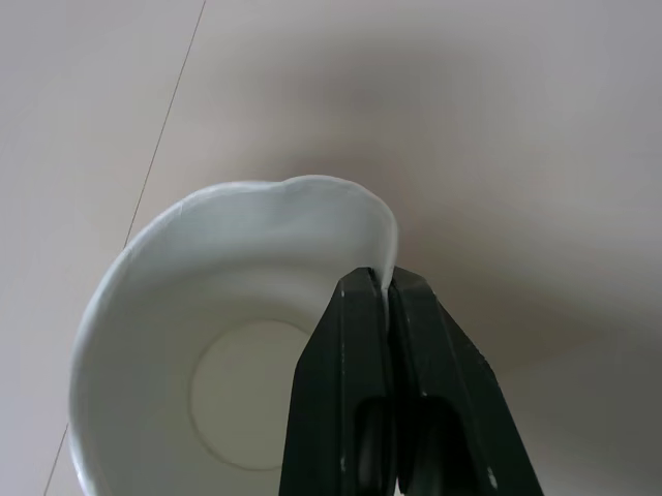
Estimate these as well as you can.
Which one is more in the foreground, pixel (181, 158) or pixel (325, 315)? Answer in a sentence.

Of pixel (325, 315) and pixel (181, 158), the one nearer the lens is pixel (325, 315).

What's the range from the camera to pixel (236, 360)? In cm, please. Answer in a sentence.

Pixel (236, 360) is at a depth of 13.1 centimetres.

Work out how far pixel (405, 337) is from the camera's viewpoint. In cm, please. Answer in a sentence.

The photo places pixel (405, 337) at a depth of 6.6 centimetres.

